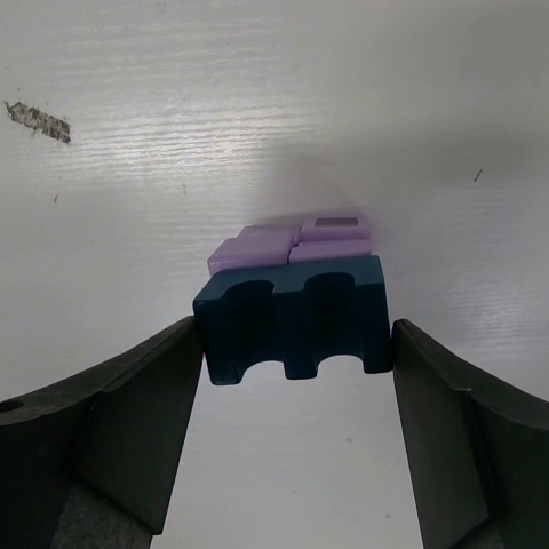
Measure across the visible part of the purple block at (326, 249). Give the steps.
Actual size ≈ 2.9 cm
Edge pixels: (290, 253), (369, 245)
Size in the image = sqrt((369 - 290)^2 + (253 - 245)^2) = 79 px
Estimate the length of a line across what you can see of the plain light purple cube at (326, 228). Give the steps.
Actual size ≈ 2.8 cm
Edge pixels: (301, 230), (368, 227)
Size in the image = sqrt((368 - 301)^2 + (230 - 227)^2) = 67 px
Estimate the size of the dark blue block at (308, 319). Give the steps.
Actual size ≈ 5.8 cm
Edge pixels: (198, 328), (386, 313)
Size in the image = sqrt((386 - 198)^2 + (328 - 313)^2) = 189 px
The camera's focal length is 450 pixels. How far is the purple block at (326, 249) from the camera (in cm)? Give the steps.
Depth = focal length * actual size / size in the image = 450 * 2.9 / 79 = 16.5 cm
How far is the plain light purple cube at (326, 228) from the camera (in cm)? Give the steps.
Depth = focal length * actual size / size in the image = 450 * 2.8 / 67 = 18.8 cm
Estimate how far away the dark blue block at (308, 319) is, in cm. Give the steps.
Depth = focal length * actual size / size in the image = 450 * 5.8 / 189 = 13.8 cm
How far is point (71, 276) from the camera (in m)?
0.233
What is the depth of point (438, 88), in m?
0.194
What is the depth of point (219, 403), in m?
0.255
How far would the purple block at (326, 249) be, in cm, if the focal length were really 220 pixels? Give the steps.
Depth = focal length * actual size / size in the image = 220 * 2.9 / 79 = 8.1 cm
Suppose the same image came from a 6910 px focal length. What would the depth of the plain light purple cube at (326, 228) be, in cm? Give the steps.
Depth = focal length * actual size / size in the image = 6910 * 2.8 / 67 = 288.8 cm
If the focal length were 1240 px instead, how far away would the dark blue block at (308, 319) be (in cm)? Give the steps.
Depth = focal length * actual size / size in the image = 1240 * 5.8 / 189 = 38.1 cm
